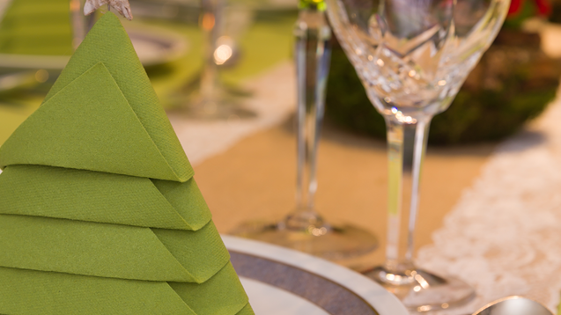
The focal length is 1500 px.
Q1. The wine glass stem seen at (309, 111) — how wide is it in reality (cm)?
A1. about 1.5 cm

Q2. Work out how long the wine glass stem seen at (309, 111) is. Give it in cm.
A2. about 12.9 cm

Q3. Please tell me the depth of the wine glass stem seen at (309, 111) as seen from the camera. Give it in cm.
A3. about 87.6 cm

